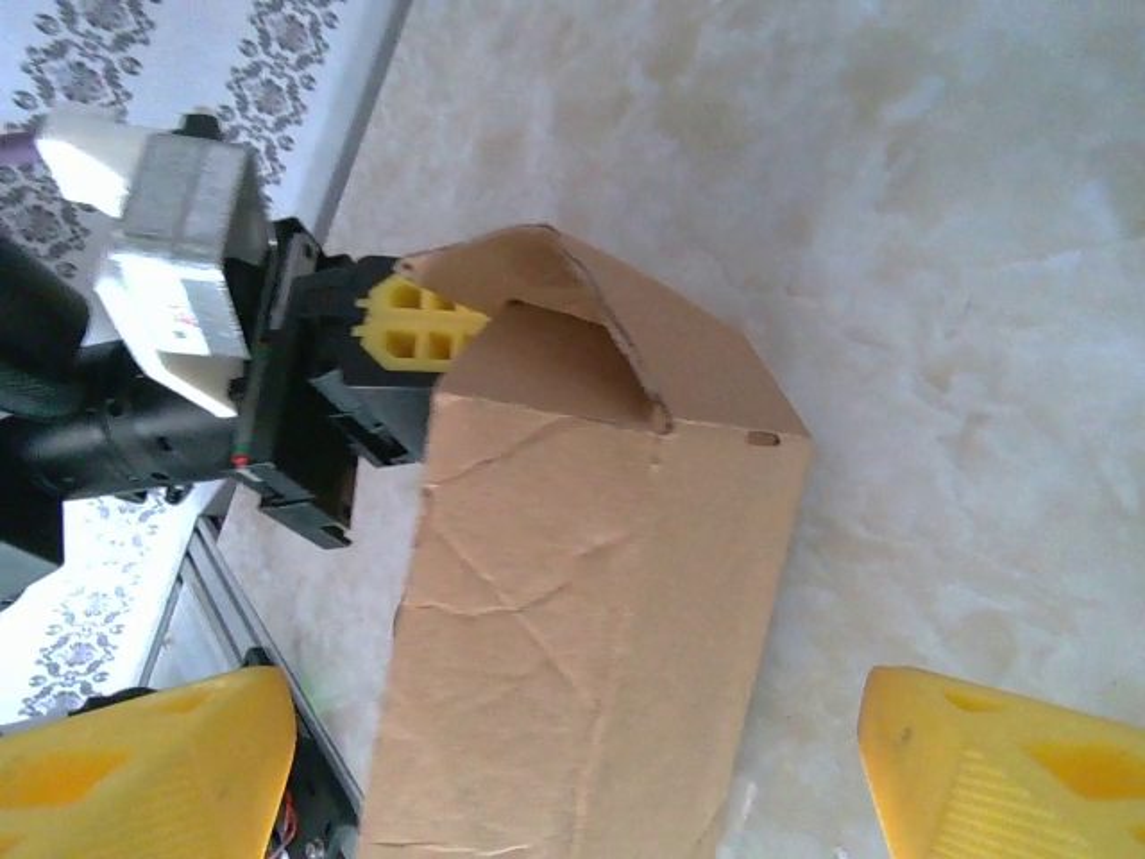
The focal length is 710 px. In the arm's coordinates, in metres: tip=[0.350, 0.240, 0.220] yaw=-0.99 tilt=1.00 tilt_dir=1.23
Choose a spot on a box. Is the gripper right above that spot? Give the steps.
Box: at (591, 591)
Where the gripper would land: (989, 664)
Gap right in the picture ≈ -0.031 m
Gap up in the picture ≈ 0.018 m
Picture right, in the arm's axes = (cos(yaw), sin(yaw)) = (cos(-0.99), sin(-0.99)) = (0.549, -0.836)
Picture up, in the arm's axes = (-sin(yaw), cos(yaw)) = (0.836, 0.549)
Move = gap right × picture right + gap up × picture up = -0.031 × (0.549, -0.836) + 0.018 × (0.836, 0.549) = (-0.002, 0.036) m
New position = tip + move = (0.350, 0.240) + (-0.002, 0.036) = (0.348, 0.276) m
Length of the move = √((-0.002)² + 0.036²) = 0.036 m
Lined up (within 0.02 m)? 0.036 ≥ 0.02, so no
